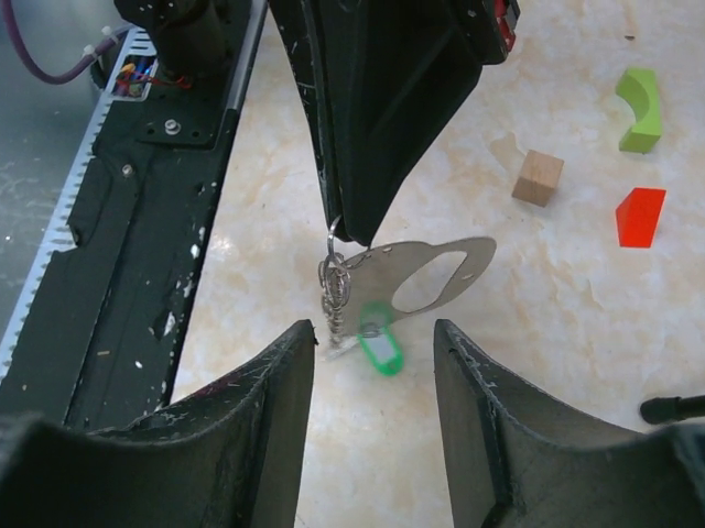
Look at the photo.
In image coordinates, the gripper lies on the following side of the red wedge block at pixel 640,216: left.
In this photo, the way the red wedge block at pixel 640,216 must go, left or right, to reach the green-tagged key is left.
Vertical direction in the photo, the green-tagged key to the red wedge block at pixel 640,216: up.
